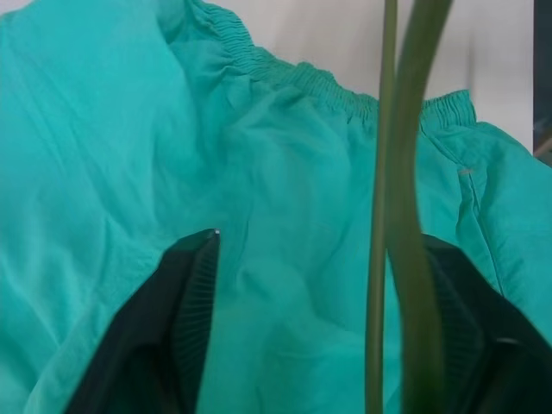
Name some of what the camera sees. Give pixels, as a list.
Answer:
- wire (380, 172)

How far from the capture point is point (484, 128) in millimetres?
227

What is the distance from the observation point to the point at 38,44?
0.740ft

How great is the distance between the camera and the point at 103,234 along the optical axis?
6.41 inches

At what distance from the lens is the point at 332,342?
0.151 meters

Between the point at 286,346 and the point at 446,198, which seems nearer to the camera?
the point at 286,346

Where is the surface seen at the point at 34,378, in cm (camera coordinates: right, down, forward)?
(-10.0, 7.1, 13.9)

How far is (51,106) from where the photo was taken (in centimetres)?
21.3

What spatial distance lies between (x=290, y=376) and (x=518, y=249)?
139 mm

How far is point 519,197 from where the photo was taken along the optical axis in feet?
0.630

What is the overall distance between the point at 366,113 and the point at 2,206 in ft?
0.752

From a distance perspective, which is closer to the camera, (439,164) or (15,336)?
(15,336)

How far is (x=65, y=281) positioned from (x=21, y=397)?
0.047 metres

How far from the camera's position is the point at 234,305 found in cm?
14.8

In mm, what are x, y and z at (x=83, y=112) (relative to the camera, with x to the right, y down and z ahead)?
(-120, -60, 210)

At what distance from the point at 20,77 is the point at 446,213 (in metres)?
0.285

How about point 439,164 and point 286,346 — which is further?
point 439,164

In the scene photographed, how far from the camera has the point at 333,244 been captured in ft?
0.565
